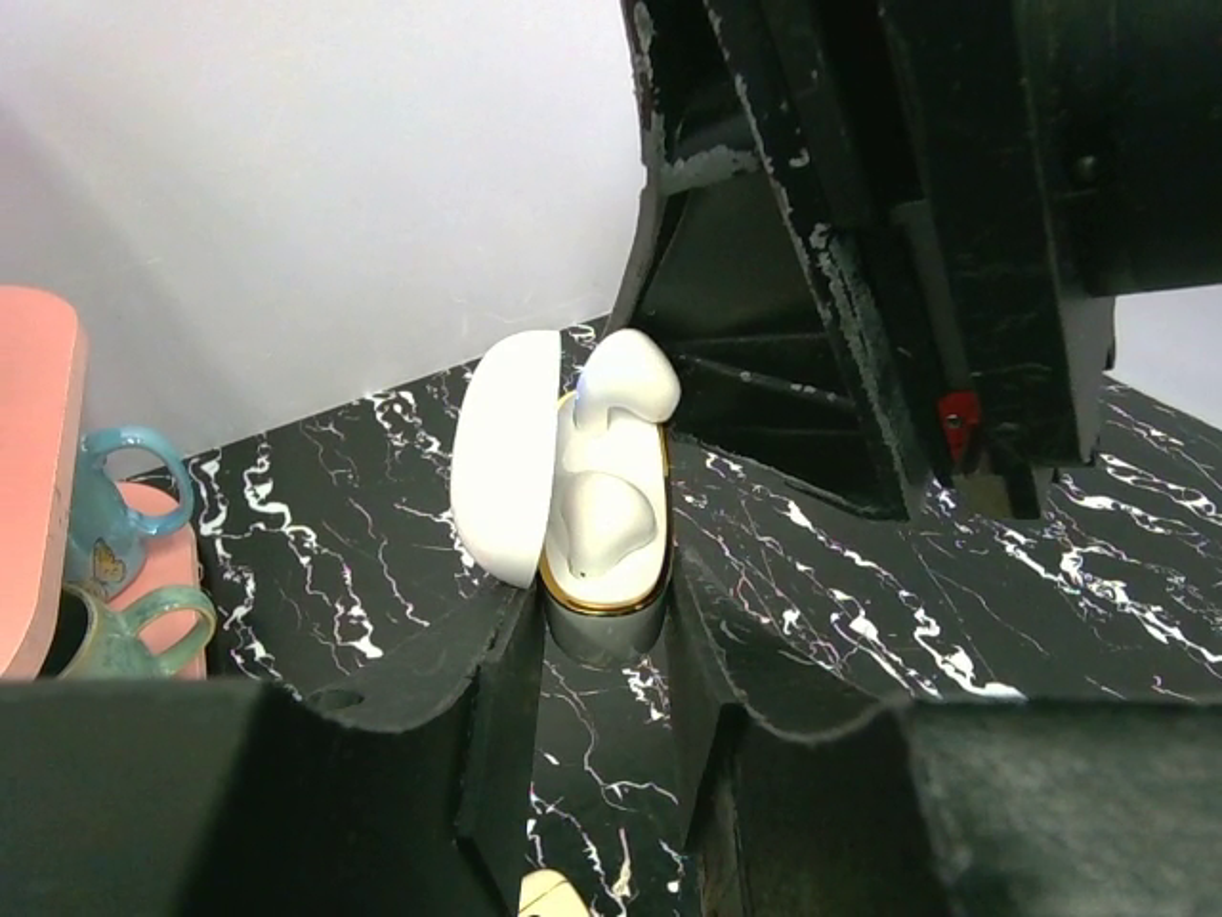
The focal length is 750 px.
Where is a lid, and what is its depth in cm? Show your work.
Position in the image: (503, 459)
Edge pixels: (453, 453), (554, 460)
Span in the image = √((554 − 453)² + (460 − 453)²) = 101 px
True span ≈ 1.6 cm
Distance from the camera = focal length × true span / span in the image = 750 × 1.6 / 101 = 11.9 cm
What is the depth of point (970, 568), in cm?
53.3
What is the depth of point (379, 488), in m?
0.604
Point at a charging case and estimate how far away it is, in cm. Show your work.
Position in the image: (548, 491)
Edge pixels: (451, 498), (669, 498)
Span in the image = 669 − 451 = 218 px
True span ≈ 3.6 cm
Distance from the camera = focal length × true span / span in the image = 750 × 3.6 / 218 = 12.4 cm
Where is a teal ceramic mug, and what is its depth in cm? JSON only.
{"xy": [107, 533], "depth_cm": 46.3}
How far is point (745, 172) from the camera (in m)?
0.090
